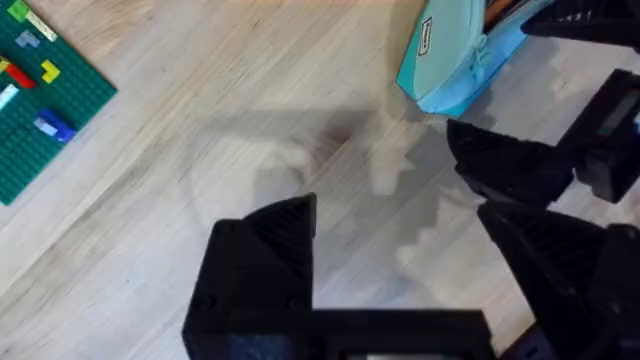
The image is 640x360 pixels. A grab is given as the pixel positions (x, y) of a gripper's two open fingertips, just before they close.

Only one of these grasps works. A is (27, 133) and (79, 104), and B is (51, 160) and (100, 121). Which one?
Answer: A

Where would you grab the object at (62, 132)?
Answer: [[42, 136], [70, 109]]

